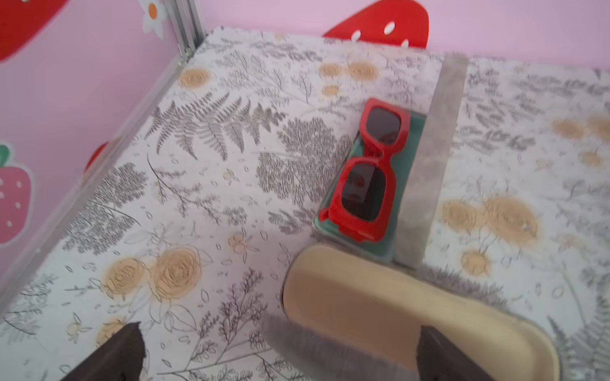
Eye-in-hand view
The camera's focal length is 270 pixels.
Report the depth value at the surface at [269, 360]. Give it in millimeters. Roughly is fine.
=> about 178 mm
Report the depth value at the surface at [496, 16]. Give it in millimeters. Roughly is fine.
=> about 341 mm
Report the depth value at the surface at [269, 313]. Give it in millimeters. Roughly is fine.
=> about 193 mm
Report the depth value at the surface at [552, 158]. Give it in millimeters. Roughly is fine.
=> about 263 mm
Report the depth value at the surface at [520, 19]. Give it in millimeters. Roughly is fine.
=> about 342 mm
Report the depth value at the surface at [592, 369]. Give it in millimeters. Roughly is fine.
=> about 181 mm
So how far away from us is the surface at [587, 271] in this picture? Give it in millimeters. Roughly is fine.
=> about 212 mm
